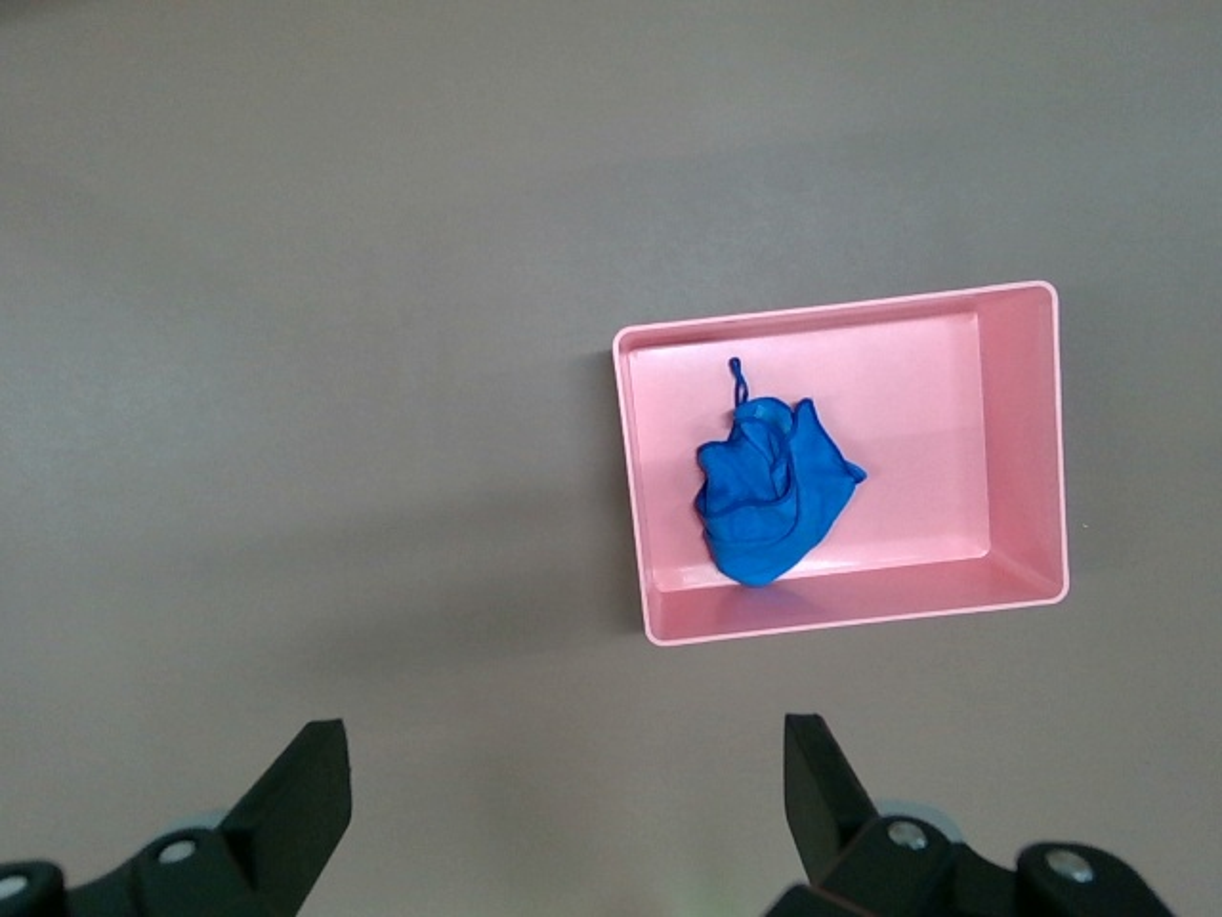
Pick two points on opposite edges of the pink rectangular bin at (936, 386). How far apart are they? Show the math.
Physical span: about 33.3 cm
Edges: (630, 488), (1061, 440)
Span in pixels = sqrt((1061 - 630)^2 + (488 - 440)^2) = 434 px
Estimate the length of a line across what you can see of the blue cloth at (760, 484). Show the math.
Physical span: about 15.9 cm
Edges: (716, 564), (809, 399)
Span in pixels = sqrt((809 - 716)^2 + (564 - 399)^2) = 189 px
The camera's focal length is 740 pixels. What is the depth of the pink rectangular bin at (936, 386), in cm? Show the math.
Depth = focal length * physical span / span in pixels = 740 * 33.3 / 434 = 56.8 cm
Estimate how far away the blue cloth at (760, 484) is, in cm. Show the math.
Depth = focal length * physical span / span in pixels = 740 * 15.9 / 189 = 62.3 cm
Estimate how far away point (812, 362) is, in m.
0.63
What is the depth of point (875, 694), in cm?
67.0
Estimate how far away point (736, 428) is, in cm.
61.9
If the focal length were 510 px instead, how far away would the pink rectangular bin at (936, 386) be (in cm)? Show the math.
Depth = focal length * physical span / span in pixels = 510 * 33.3 / 434 = 39.1 cm
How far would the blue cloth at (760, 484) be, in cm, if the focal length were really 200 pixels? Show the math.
Depth = focal length * physical span / span in pixels = 200 * 15.9 / 189 = 16.8 cm
